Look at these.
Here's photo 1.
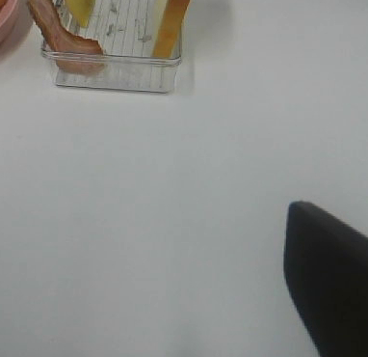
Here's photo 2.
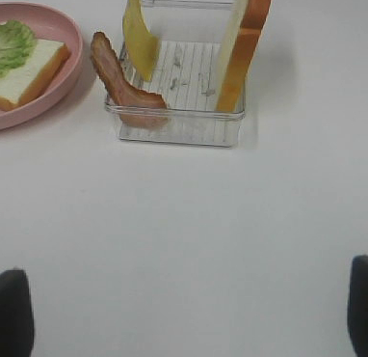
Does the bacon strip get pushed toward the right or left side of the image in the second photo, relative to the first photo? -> right
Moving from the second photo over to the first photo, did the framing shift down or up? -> down
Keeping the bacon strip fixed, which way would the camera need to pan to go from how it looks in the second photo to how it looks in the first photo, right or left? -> right
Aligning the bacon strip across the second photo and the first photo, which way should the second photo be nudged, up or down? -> up
